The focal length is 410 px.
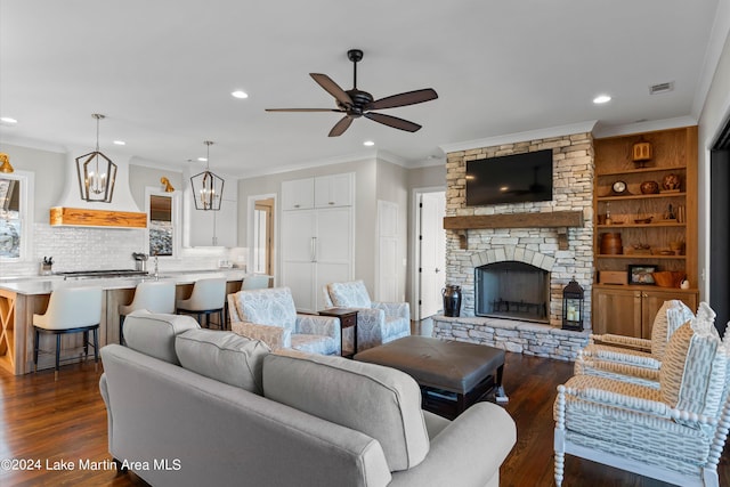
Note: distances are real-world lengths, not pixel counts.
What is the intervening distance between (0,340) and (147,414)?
3.73 meters

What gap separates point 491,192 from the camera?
5480mm

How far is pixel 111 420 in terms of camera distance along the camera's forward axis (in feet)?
7.43

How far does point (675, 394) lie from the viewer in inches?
78.4

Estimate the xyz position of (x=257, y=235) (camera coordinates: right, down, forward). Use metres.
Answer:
(-2.35, -0.17, 8.99)

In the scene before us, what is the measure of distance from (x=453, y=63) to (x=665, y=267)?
12.3 ft

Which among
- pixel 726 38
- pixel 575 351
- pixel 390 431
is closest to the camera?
pixel 390 431

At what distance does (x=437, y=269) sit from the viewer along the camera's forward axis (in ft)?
25.0

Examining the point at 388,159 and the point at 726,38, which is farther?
the point at 388,159

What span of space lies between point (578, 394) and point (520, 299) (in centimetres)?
351

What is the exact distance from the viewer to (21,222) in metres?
5.91

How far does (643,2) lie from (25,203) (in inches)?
295

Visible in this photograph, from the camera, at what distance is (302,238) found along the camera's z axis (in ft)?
23.8

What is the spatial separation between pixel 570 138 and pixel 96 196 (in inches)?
263

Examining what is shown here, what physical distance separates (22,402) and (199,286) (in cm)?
217

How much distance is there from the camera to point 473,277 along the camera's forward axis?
5.68 metres

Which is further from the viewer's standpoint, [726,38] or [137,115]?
[137,115]

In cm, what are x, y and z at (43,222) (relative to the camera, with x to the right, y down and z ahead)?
(-477, -31, 612)

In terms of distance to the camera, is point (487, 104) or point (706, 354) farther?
point (487, 104)

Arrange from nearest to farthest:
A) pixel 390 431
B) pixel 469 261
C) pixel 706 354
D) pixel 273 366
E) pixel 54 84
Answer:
pixel 390 431 → pixel 273 366 → pixel 706 354 → pixel 54 84 → pixel 469 261

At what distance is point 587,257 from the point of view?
490 centimetres

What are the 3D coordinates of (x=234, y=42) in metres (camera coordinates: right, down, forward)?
(-0.96, -1.48, 3.03)

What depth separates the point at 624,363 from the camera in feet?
9.25
